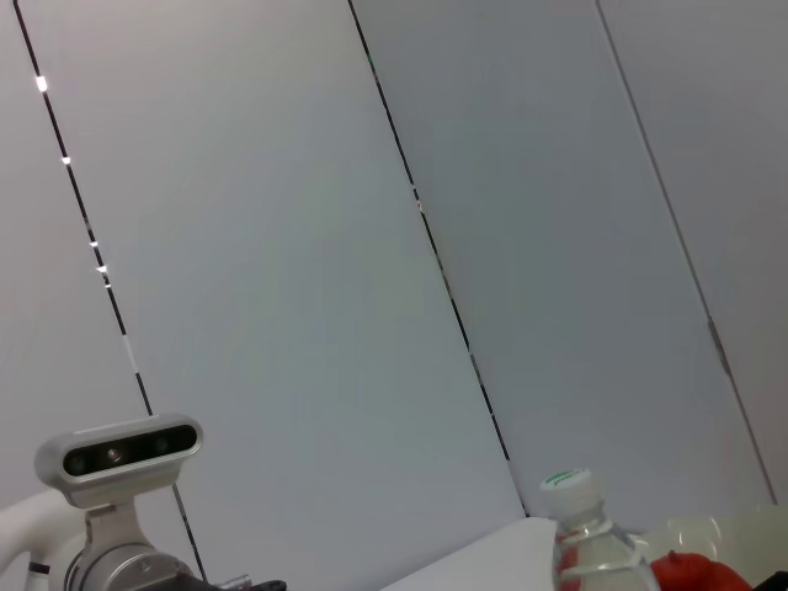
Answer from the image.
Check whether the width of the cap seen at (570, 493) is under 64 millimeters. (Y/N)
Y
